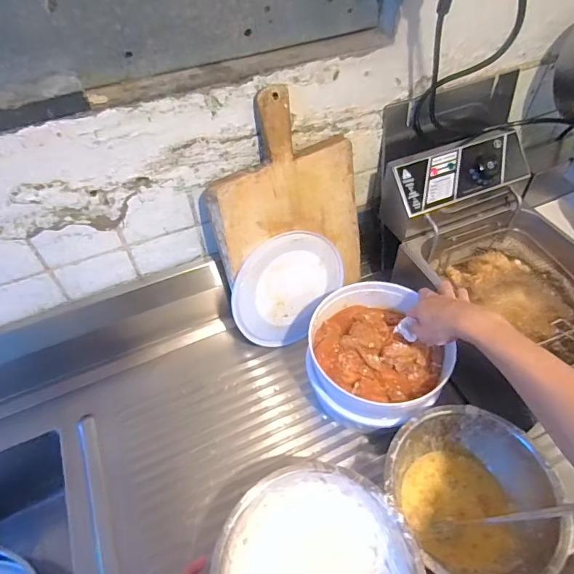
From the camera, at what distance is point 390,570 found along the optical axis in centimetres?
52.0

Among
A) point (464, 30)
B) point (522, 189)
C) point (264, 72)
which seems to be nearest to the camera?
point (264, 72)

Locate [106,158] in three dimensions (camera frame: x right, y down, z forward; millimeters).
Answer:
(-229, -163, 530)

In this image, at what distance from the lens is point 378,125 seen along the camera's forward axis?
0.680 meters

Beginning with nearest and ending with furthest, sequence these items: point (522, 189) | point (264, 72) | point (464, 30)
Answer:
1. point (264, 72)
2. point (464, 30)
3. point (522, 189)

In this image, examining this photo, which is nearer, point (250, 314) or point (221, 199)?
point (221, 199)

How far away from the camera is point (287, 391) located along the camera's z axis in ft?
2.353

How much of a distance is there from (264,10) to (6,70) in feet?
1.018

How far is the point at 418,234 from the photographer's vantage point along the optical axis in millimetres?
711

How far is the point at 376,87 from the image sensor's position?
0.630 metres

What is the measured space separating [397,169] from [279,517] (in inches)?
21.74

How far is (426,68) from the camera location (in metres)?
0.644

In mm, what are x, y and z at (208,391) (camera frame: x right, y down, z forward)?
(-135, 178, 715)

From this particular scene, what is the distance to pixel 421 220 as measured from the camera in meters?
0.709

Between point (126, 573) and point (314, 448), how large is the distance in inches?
12.03

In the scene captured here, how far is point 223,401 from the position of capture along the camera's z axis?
0.703m

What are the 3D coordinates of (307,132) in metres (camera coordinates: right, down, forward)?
(0.031, -0.233, 0.632)

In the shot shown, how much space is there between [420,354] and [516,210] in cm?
33.6

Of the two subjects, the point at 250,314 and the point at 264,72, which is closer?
the point at 264,72

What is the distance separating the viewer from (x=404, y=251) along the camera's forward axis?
0.711 meters

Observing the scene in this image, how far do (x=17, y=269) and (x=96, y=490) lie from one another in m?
0.344

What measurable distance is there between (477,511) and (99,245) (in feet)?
2.145

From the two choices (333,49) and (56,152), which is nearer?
(56,152)
